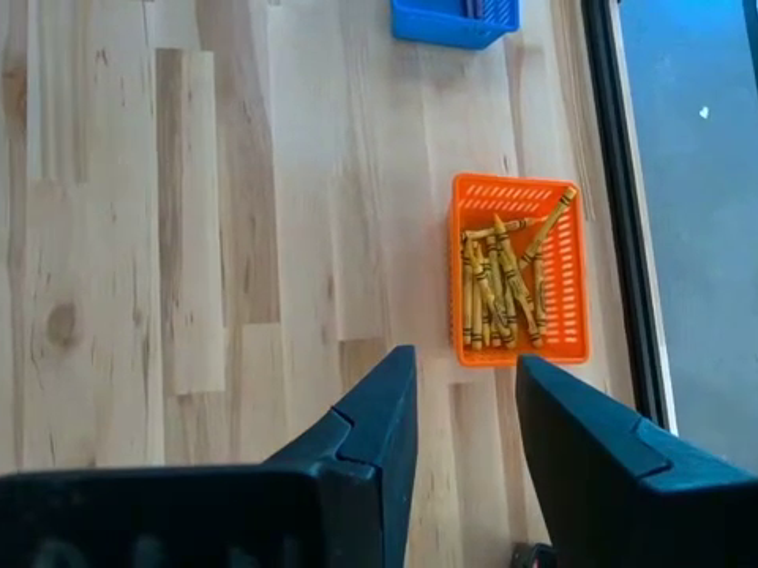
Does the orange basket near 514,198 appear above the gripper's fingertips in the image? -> yes
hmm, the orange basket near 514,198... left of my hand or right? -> right
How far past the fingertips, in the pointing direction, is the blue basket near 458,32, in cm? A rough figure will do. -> 41
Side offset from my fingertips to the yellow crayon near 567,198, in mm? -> right: 106
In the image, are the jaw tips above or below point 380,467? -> above
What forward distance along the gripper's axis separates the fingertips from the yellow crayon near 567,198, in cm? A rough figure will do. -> 33
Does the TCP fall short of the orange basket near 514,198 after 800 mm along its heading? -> no
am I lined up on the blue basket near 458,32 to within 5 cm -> no
